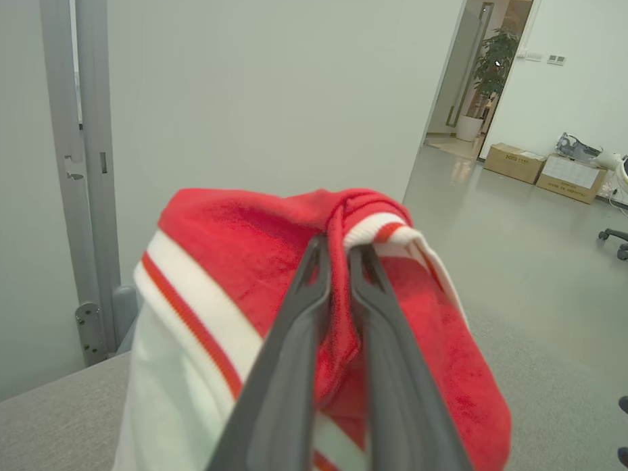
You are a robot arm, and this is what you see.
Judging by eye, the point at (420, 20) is 893 millimeters from the camera.
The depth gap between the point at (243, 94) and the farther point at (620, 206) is 2343 millimeters.
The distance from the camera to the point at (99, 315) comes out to 629 millimeters.
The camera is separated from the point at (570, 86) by 3175 millimeters.
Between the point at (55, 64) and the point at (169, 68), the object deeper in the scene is the point at (169, 68).
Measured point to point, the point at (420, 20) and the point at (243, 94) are 609 millimeters apart.
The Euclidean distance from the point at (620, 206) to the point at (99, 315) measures 4140 millimeters.
